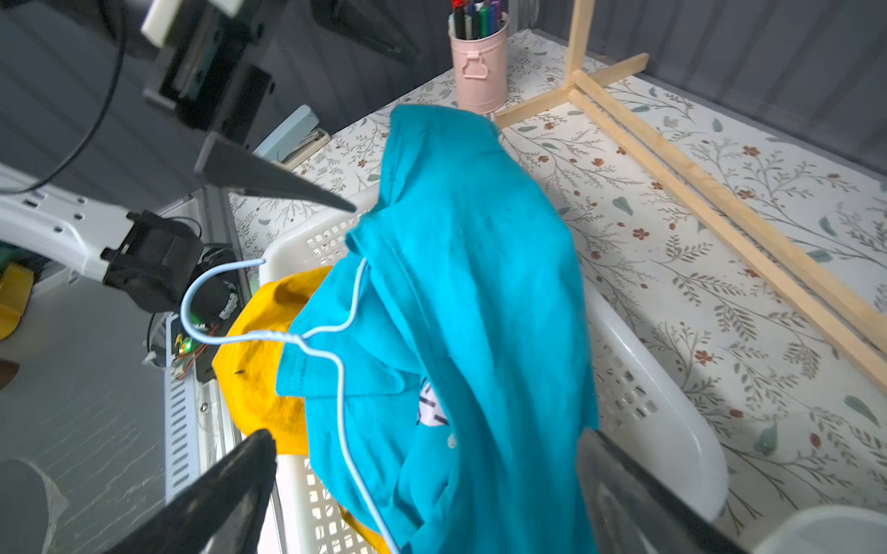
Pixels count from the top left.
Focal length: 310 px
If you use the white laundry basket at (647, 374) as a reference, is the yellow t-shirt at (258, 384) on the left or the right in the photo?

left

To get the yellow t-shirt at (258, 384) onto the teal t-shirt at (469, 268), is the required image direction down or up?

up

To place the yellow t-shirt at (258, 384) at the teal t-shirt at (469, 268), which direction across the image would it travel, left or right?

right

